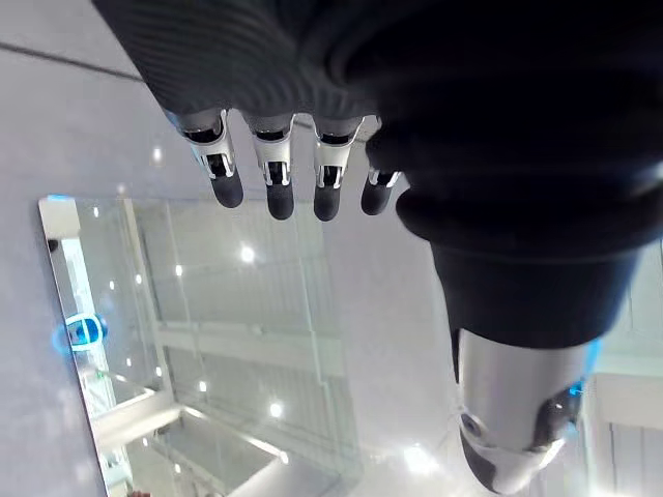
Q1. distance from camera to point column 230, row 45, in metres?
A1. 0.061m from the camera.

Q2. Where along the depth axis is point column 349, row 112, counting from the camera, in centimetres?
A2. I'd estimate 7.9cm.

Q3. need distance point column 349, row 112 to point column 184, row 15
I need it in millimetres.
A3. They're about 39mm apart.

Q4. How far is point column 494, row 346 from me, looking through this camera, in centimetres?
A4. Roughly 7.6cm.

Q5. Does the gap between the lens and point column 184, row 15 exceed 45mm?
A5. yep

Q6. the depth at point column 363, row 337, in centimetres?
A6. The camera is 96.4cm from point column 363, row 337.

